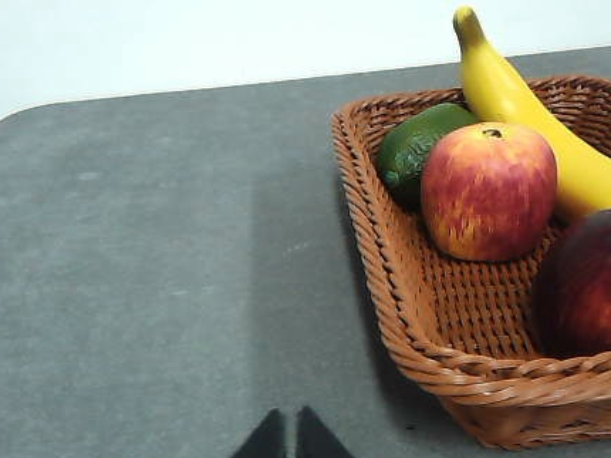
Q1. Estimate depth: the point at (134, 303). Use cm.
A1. 37.0 cm

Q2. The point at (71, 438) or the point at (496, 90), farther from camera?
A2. The point at (496, 90)

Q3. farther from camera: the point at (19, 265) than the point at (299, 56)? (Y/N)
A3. N

